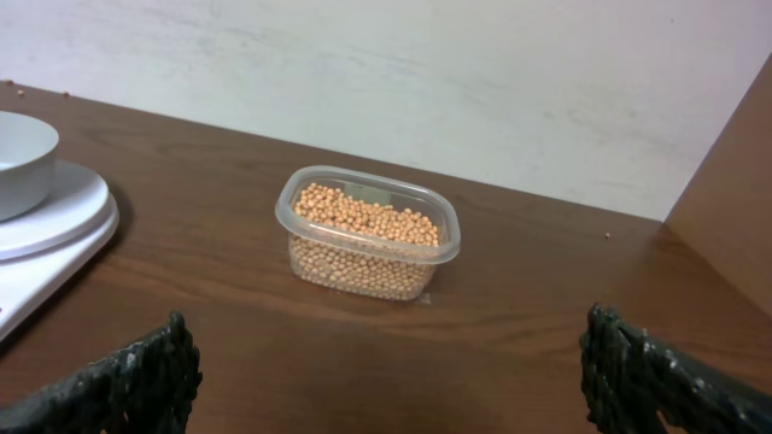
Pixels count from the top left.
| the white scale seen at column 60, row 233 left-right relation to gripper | left |
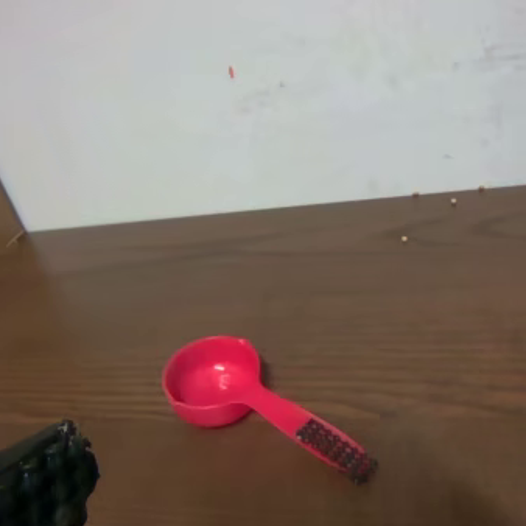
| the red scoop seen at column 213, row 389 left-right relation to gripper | left |
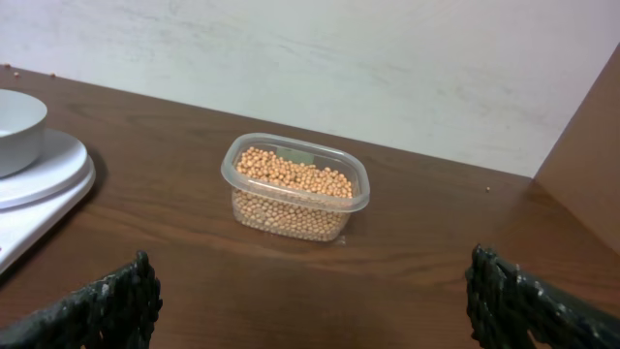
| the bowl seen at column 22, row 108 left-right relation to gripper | left |
